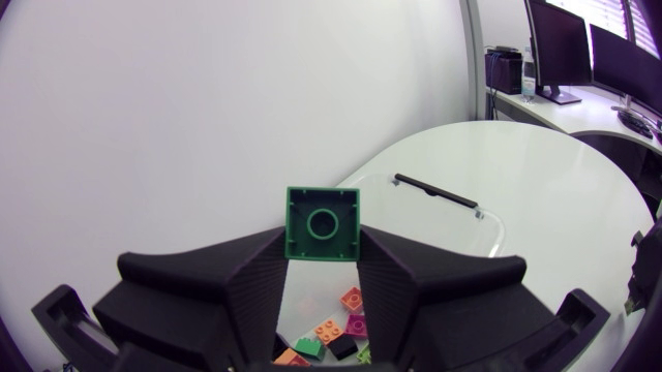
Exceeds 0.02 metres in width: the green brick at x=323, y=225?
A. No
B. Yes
B
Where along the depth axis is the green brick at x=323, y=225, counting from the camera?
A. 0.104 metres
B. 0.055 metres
A
